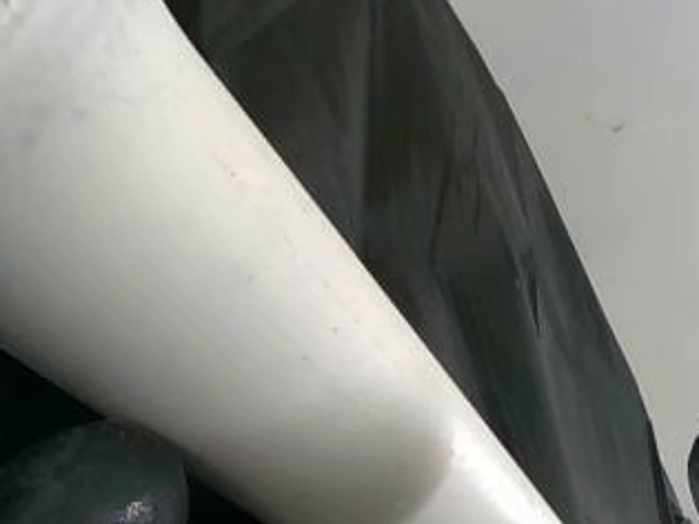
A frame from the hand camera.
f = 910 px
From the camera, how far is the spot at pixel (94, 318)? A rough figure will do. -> Approximately 3 inches.
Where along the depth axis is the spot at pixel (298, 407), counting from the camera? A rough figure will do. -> Approximately 4 inches.
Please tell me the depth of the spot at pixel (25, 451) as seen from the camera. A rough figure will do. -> Approximately 3 inches.
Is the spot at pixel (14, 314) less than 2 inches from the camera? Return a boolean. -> False
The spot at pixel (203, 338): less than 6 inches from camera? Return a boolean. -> True
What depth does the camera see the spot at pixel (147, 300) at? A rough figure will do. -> Approximately 3 inches.
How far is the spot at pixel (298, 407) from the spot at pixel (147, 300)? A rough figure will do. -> Approximately 1 inch.
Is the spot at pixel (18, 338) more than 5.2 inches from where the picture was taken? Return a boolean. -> False
